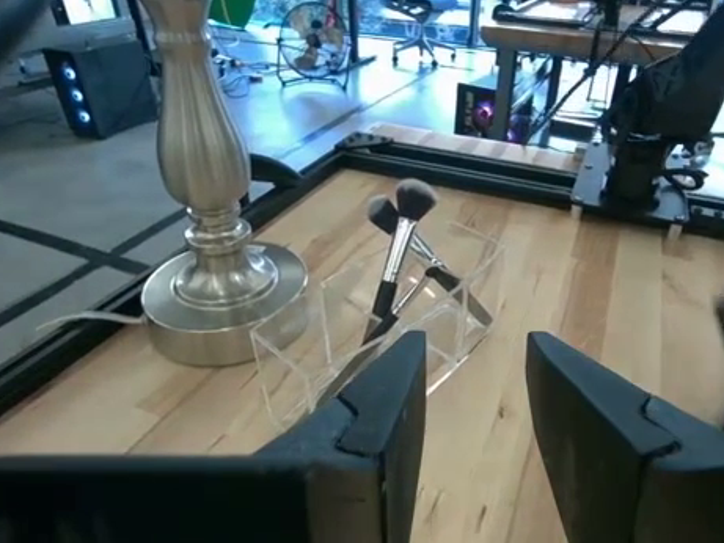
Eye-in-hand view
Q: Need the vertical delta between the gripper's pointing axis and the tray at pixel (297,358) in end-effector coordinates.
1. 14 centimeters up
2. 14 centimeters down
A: 2.
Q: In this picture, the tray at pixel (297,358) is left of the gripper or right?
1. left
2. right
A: 1.
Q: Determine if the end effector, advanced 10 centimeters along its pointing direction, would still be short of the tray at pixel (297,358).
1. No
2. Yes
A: 2.
